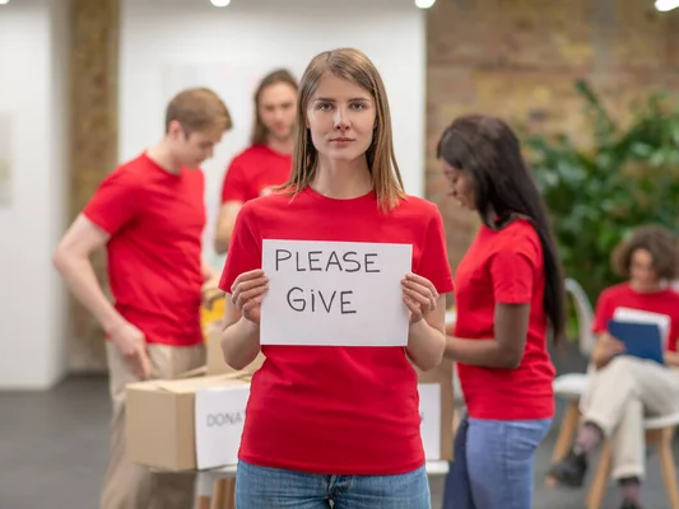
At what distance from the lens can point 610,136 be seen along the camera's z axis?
7.88 meters

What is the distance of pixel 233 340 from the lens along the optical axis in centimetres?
201

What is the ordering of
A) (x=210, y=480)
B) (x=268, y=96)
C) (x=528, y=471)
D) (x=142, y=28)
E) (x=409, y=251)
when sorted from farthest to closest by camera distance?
(x=142, y=28) > (x=268, y=96) > (x=210, y=480) > (x=528, y=471) > (x=409, y=251)

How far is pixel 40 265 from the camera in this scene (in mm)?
7752

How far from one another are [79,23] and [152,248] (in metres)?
5.27

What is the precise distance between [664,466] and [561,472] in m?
0.46

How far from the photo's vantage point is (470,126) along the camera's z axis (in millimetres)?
2763

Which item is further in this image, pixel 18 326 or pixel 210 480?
pixel 18 326

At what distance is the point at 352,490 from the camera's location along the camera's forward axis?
1953 millimetres

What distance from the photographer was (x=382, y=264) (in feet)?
6.35

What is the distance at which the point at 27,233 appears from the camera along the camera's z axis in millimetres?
7752

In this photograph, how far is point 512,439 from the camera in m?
2.70

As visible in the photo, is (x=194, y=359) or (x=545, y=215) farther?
(x=194, y=359)

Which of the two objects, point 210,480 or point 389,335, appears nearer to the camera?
point 389,335

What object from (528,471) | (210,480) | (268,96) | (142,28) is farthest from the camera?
(142,28)

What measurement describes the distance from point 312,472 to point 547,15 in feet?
22.6

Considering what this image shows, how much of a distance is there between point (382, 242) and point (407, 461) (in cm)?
39

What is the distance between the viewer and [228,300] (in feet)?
6.70

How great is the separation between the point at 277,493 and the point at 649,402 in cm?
312

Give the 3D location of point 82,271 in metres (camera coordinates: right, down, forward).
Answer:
(-0.78, 0.05, 3.43)

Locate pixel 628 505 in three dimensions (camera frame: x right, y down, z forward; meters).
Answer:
(1.15, 1.00, 4.53)

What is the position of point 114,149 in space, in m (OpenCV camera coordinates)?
(-1.65, -0.77, 8.29)

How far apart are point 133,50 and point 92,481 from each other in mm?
3162
